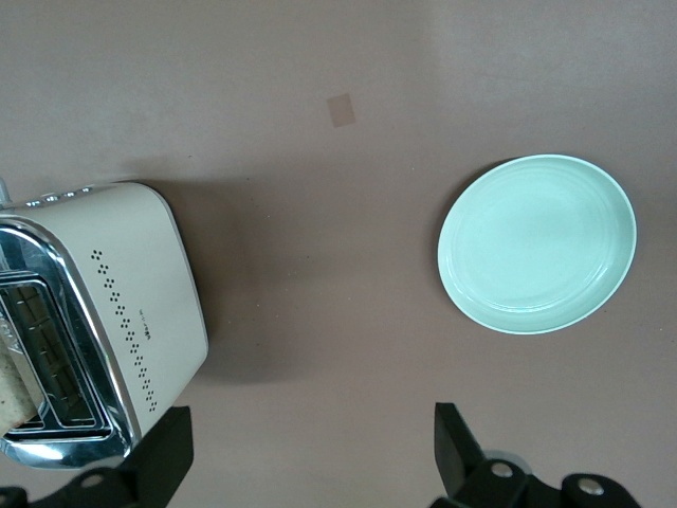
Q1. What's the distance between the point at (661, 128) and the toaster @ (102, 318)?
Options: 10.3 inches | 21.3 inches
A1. 21.3 inches

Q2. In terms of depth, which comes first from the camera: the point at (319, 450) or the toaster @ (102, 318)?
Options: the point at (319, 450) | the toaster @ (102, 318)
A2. the toaster @ (102, 318)

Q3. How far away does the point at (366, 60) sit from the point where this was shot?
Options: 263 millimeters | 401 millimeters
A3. 401 millimeters

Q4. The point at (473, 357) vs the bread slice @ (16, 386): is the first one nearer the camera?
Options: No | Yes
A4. No

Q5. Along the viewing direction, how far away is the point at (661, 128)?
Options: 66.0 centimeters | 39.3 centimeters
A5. 39.3 centimeters

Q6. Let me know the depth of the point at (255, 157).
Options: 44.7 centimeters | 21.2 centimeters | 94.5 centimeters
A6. 44.7 centimeters

